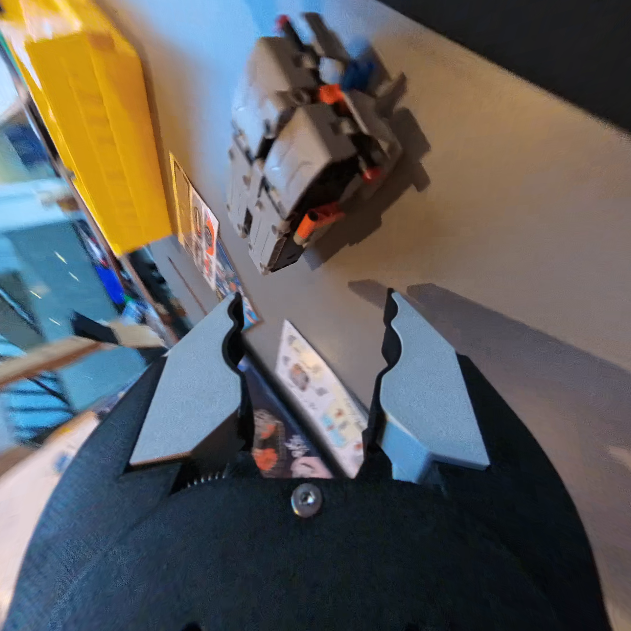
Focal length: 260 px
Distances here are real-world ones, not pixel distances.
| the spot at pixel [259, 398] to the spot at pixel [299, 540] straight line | 351 millimeters |
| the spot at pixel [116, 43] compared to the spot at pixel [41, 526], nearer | the spot at pixel [41, 526] |
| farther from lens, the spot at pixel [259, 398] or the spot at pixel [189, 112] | the spot at pixel [259, 398] |
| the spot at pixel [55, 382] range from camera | 3676 millimeters |
